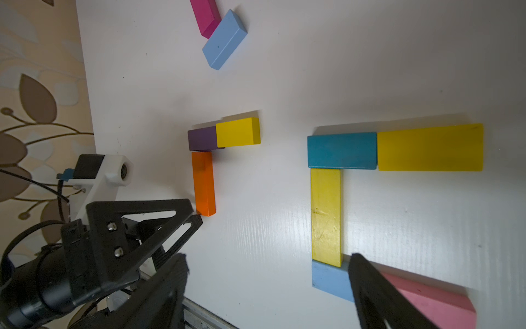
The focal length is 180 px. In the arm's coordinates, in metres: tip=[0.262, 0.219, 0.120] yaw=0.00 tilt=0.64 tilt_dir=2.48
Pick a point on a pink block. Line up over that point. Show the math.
Pink block: at (207, 11)
Going straight down, the gripper lands at: (319, 209)
Error right in the picture ≈ -0.144 m
Error up in the picture ≈ 0.215 m
Picture right, in the arm's axes = (cos(yaw), sin(yaw)) = (cos(0.00), sin(0.00)) = (1.000, 0.000)
Picture up, in the arm's axes = (-sin(yaw), cos(yaw)) = (0.000, 1.000)
Move = error right · picture right + error up · picture up = -0.144 · (1.000, 0.000) + 0.215 · (0.000, 1.000) = (-0.144, 0.215) m
New position = tip + move = (0.262, 0.219) + (-0.144, 0.215) = (0.118, 0.434) m
Length of the move = √((-0.144)² + 0.215²) = 0.259 m
Lined up already (within 0.02 m)? 0.259 ≥ 0.02, so no
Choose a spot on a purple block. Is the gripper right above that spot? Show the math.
Purple block: at (201, 137)
Going straight down, the gripper lands at: (319, 209)
Error right in the picture ≈ -0.165 m
Error up in the picture ≈ 0.068 m
Picture right, in the arm's axes = (cos(yaw), sin(yaw)) = (cos(0.00), sin(0.00)) = (1.000, 0.000)
Picture up, in the arm's axes = (-sin(yaw), cos(yaw)) = (0.000, 1.000)
Move = error right · picture right + error up · picture up = -0.165 · (1.000, 0.000) + 0.068 · (0.000, 1.000) = (-0.165, 0.068) m
New position = tip + move = (0.262, 0.219) + (-0.165, 0.068) = (0.097, 0.287) m
Length of the move = √((-0.165)² + 0.068²) = 0.178 m
Lined up (within 0.02 m)? 0.178 ≥ 0.02, so no
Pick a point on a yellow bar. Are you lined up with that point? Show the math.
Yellow bar: at (326, 178)
Going straight down, the gripper lands at: (319, 209)
Error right in the picture ≈ 0.006 m
Error up in the picture ≈ 0.029 m
Picture right, in the arm's axes = (cos(yaw), sin(yaw)) = (cos(0.00), sin(0.00)) = (1.000, 0.000)
Picture up, in the arm's axes = (-sin(yaw), cos(yaw)) = (0.000, 1.000)
Move = error right · picture right + error up · picture up = 0.006 · (1.000, 0.000) + 0.029 · (0.000, 1.000) = (0.006, 0.029) m
New position = tip + move = (0.262, 0.219) + (0.006, 0.029) = (0.268, 0.248) m
Length of the move = √(0.006² + 0.029²) = 0.030 m
Lined up (within 0.02 m)? 0.030 ≥ 0.02, so no
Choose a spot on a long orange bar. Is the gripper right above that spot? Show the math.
Long orange bar: at (201, 158)
Going straight down, the gripper lands at: (319, 209)
Error right in the picture ≈ -0.167 m
Error up in the picture ≈ 0.041 m
Picture right, in the arm's axes = (cos(yaw), sin(yaw)) = (cos(0.00), sin(0.00)) = (1.000, 0.000)
Picture up, in the arm's axes = (-sin(yaw), cos(yaw)) = (0.000, 1.000)
Move = error right · picture right + error up · picture up = -0.167 · (1.000, 0.000) + 0.041 · (0.000, 1.000) = (-0.167, 0.041) m
New position = tip + move = (0.262, 0.219) + (-0.167, 0.041) = (0.095, 0.260) m
Length of the move = √((-0.167)² + 0.041²) = 0.172 m
Lined up (within 0.02 m)? 0.172 ≥ 0.02, so no
